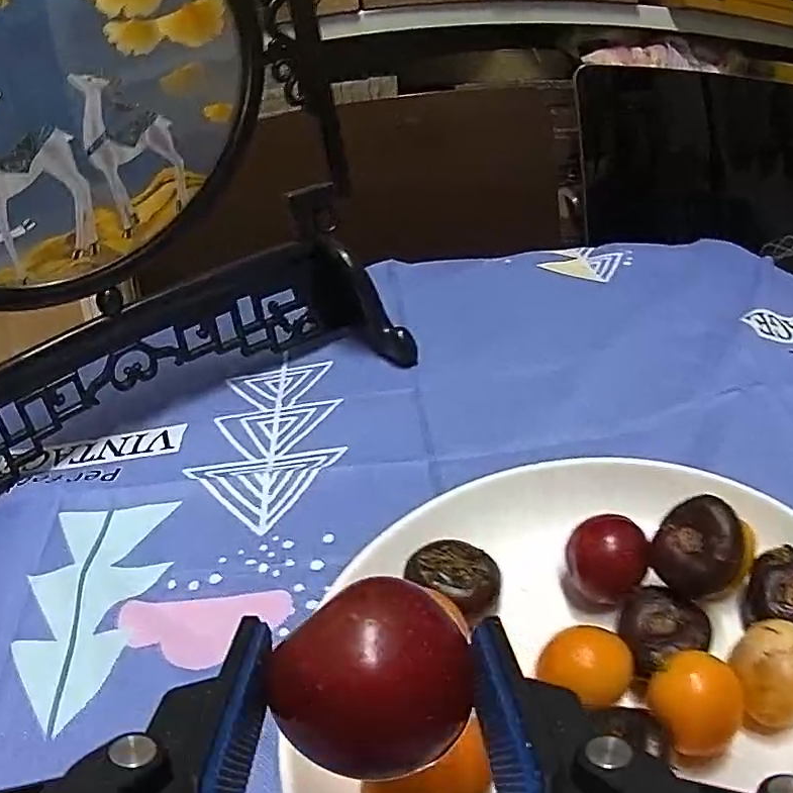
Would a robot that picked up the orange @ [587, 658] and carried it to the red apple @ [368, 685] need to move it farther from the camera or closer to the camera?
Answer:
closer
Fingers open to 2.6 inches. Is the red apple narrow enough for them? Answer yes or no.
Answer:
yes
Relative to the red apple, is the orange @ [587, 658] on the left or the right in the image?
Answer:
right
